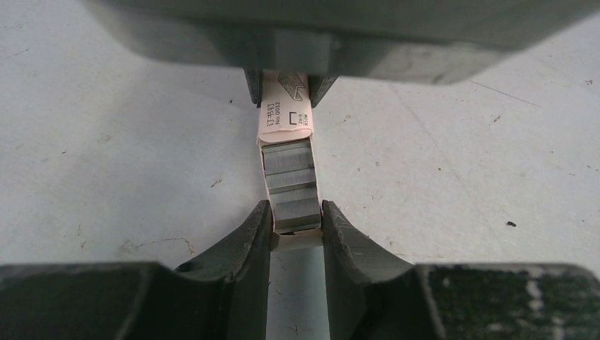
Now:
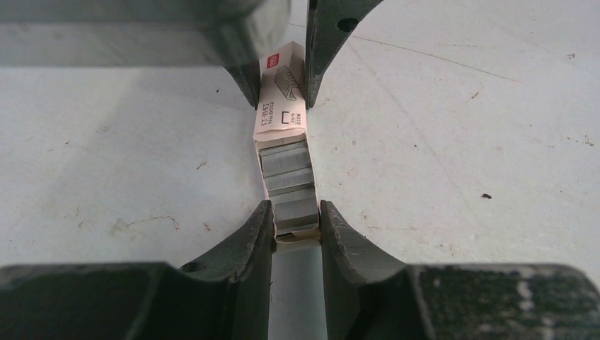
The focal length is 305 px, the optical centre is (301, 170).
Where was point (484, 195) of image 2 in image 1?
[509, 223]
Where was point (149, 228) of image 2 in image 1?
[161, 251]
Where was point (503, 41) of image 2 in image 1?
[523, 63]
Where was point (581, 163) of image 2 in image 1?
out of view
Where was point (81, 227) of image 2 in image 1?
[83, 248]
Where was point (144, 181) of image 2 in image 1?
[154, 198]
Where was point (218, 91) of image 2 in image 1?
[231, 102]
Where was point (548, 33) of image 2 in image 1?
[566, 58]
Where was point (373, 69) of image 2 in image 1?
[395, 85]
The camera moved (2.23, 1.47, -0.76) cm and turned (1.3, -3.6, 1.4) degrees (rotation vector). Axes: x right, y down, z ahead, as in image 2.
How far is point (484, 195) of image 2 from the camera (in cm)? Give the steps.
Same point in image 1: (509, 223)
Lens distortion: small
Corrected for the turn = (509, 223) rotated by (-1.3, 3.6, -1.4) degrees = (541, 227)
Parallax in x = 541 - 484 = 57 px
Pixels from centre = 541 - 301 = 240 px
Depth = (focal length * move right - pixels from centre * move ahead) / parallax = (305 * 2.23 - 240 * (-0.76)) / 57 = (680.15 - (-182.4)) / 57 = 862.55 / 57 = 15.1 cm
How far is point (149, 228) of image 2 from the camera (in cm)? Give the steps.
Same point in image 1: (161, 251)
Lens distortion: small
Corrected for the turn = (161, 251) rotated by (-1.3, 3.6, -1.4) degrees = (185, 259)
Parallax in x = 185 - 149 = 36 px
Pixels from centre = 185 - 301 = -116 px
Depth = (focal length * move right - pixels from centre * move ahead) / parallax = (305 * 2.23 - (-116) * (-0.76)) / 36 = (680.15 - 88.16) / 36 = 591.99 / 36 = 16.4 cm
